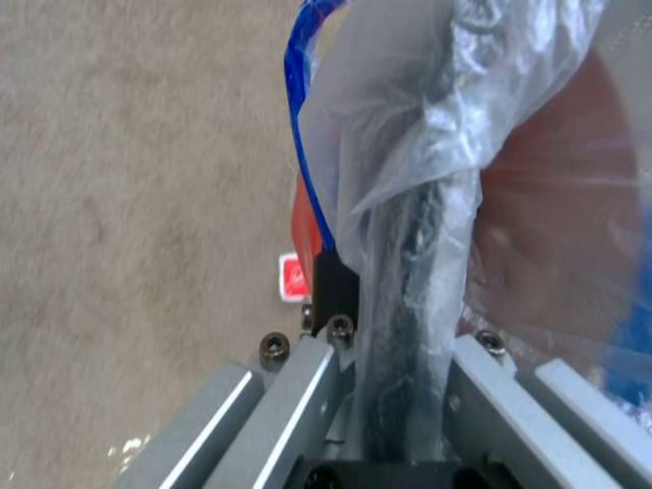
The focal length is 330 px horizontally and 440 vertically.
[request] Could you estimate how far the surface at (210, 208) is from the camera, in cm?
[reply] 42.2 centimeters
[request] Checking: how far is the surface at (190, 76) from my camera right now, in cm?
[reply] 42.6 centimeters
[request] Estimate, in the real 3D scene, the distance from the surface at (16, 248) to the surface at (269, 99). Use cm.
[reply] 31.8 centimeters
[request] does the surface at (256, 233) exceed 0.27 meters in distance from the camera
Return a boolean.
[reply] true
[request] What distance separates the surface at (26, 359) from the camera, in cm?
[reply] 35.8 centimeters
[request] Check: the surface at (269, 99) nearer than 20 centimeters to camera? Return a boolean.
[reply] false
